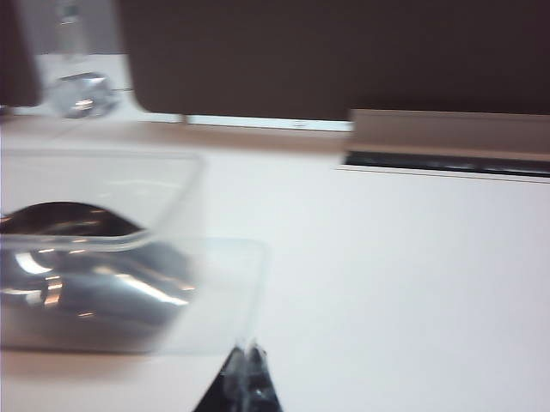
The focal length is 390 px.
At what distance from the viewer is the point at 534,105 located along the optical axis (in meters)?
0.564

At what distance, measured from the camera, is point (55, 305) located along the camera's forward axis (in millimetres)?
263

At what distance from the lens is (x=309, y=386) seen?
257 millimetres

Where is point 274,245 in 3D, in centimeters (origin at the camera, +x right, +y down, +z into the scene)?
(-0.5, 4.1, 39.6)

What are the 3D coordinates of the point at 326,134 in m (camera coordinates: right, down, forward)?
(0.081, -0.121, 0.672)

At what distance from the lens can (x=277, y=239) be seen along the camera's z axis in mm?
403

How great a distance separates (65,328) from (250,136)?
463mm

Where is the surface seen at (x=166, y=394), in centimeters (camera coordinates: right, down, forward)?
(-7.4, 12.4, 25.6)

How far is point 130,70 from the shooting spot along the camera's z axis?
2.268 ft

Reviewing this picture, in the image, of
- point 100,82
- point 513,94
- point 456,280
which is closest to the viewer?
point 456,280

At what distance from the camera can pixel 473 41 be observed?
54.0cm

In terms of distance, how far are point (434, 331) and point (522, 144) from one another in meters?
0.411

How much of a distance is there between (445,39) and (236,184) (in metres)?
0.354

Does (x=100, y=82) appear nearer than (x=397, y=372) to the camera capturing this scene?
No

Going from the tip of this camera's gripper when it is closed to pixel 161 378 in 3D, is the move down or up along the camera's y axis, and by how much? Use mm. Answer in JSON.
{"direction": "down", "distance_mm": 80}

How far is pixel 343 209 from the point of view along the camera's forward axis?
0.454 meters

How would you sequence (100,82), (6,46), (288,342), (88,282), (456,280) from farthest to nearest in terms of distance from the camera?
1. (100,82)
2. (6,46)
3. (456,280)
4. (288,342)
5. (88,282)

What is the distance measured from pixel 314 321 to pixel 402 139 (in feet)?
1.295

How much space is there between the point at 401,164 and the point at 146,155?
35.6cm

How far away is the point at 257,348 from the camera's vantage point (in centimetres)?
28.6

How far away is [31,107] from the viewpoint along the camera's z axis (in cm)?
81.9

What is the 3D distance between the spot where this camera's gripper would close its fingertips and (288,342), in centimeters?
20.4

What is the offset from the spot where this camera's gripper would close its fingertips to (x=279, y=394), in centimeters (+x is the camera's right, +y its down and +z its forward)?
(0.9, 8.5, 15.8)

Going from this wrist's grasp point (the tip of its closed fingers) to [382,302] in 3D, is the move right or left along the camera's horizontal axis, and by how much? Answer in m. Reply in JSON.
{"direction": "right", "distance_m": 0.093}

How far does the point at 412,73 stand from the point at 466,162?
0.153 metres

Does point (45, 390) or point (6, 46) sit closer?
point (45, 390)

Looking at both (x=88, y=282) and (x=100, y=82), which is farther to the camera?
(x=100, y=82)
